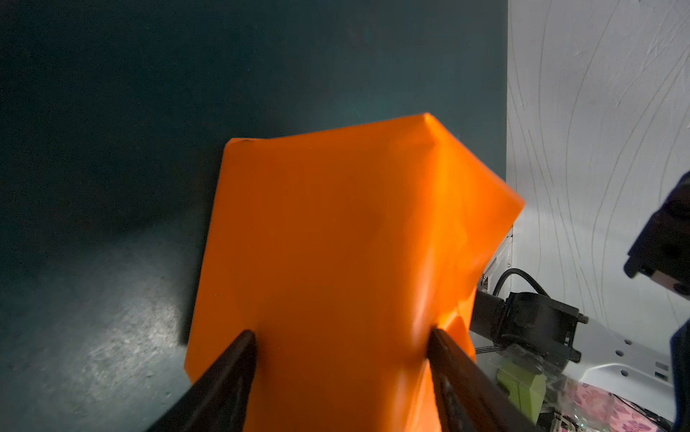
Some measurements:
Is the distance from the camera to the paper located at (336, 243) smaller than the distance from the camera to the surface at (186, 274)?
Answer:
yes
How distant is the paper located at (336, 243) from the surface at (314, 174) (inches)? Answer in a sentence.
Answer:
The straight-line distance between the surface at (314, 174) and the paper located at (336, 243) is 1.1 inches.
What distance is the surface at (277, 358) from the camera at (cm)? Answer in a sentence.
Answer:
The surface at (277, 358) sits 9.2 centimetres from the camera.
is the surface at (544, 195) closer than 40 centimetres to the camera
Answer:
no
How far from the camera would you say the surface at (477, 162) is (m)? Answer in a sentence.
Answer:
The camera is separated from the surface at (477, 162) by 0.090 metres.
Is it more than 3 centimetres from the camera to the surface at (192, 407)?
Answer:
yes
